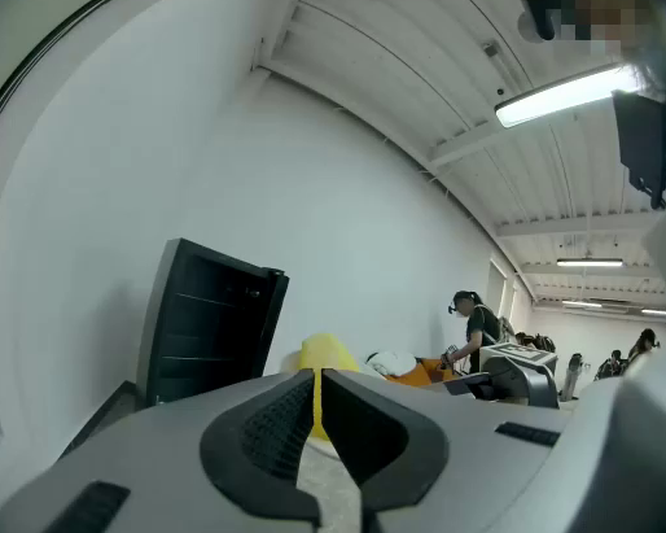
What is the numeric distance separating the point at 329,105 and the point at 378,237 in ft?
4.511

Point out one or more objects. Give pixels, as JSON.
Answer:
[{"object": "person", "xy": [473, 330]}, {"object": "corn", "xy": [327, 355]}]

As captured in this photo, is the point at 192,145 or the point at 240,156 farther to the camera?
the point at 240,156

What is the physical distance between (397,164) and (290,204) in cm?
133.1

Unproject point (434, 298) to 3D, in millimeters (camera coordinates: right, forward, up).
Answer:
(1212, 2192, -379)

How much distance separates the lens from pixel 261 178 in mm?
1286

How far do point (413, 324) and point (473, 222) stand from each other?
206.9cm

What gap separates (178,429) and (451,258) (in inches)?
112.23

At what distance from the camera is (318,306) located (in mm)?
1477

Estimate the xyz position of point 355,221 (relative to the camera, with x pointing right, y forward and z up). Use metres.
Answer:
(0.196, 1.661, 0.390)

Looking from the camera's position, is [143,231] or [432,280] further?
[432,280]

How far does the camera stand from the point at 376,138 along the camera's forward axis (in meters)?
1.842

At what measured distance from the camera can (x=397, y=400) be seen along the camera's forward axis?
0.069m

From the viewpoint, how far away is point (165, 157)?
2.355ft

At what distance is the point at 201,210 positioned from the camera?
1088mm

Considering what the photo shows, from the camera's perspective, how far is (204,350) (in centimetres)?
79.4

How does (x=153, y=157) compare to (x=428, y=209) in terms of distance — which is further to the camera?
(x=428, y=209)

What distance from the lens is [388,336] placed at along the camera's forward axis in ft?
5.980
